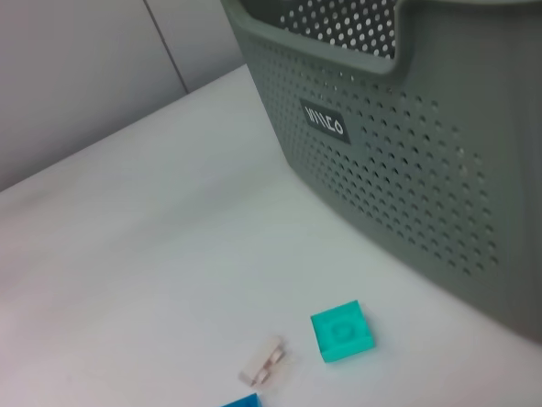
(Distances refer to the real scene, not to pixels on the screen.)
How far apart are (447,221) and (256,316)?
0.154m

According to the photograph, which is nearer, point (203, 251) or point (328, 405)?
point (328, 405)

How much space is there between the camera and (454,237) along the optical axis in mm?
290

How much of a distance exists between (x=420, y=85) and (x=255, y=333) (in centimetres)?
20.2

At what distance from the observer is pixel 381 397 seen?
0.300 m

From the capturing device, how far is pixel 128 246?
0.511 m

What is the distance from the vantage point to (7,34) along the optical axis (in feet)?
2.213

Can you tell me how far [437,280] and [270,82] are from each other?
184mm

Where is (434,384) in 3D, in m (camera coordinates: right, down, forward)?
(0.086, 0.095, 0.296)

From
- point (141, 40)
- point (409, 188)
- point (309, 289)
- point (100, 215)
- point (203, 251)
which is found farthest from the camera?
point (141, 40)

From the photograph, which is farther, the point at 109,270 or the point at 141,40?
the point at 141,40

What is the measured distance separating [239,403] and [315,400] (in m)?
0.042

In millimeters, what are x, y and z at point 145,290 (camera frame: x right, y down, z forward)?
(-102, 70, 450)

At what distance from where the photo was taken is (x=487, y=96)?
21.3 centimetres

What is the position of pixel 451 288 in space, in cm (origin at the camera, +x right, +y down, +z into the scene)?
(10.7, 5.0, 33.0)

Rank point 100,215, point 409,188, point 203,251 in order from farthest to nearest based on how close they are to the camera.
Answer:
point 100,215 > point 203,251 > point 409,188

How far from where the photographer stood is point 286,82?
374 millimetres

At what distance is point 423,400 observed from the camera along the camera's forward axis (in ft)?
0.955

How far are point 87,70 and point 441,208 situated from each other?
577mm

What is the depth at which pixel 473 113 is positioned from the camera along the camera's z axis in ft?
0.736

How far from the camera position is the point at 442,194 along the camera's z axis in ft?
0.908

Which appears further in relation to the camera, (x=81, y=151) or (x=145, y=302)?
(x=81, y=151)

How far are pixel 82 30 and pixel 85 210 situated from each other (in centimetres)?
25.2
